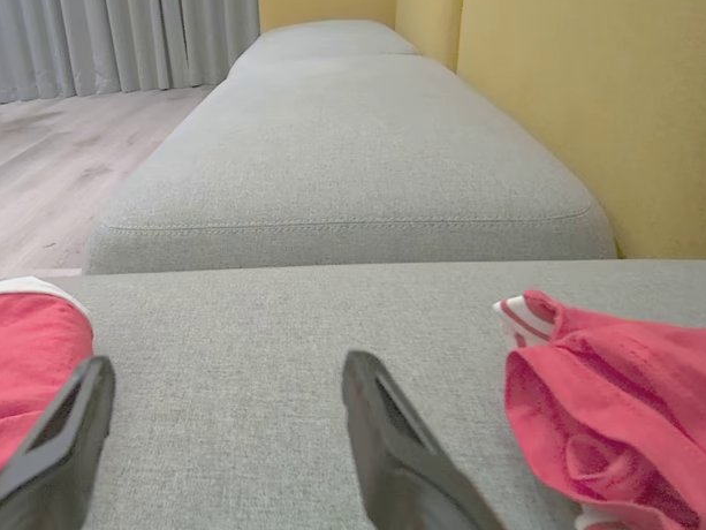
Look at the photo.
[INFO] the point at column 379, row 169 distance from viewpoint: 25.5 in
[INFO] distance camera to the point at column 430, row 521: 2.9 in
[INFO] depth at the point at column 584, row 95: 30.7 in
[INFO] camera distance the point at column 321, row 308 minus the point at column 164, row 515: 5.9 in
[INFO] farther from lens, the point at column 448, row 501 or the point at column 289, row 37: the point at column 289, row 37
